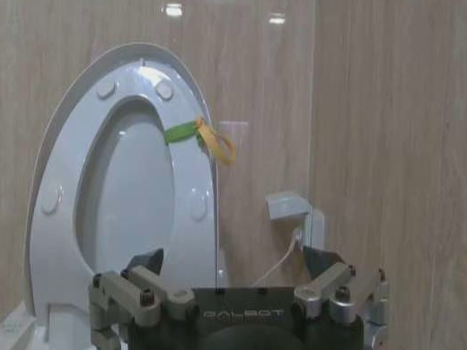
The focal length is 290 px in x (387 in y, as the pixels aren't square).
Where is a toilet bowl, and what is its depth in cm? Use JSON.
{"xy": [118, 194], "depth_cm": 64.6}
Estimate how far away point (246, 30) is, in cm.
91.1
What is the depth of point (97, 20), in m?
0.90
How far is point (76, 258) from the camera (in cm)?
55.9
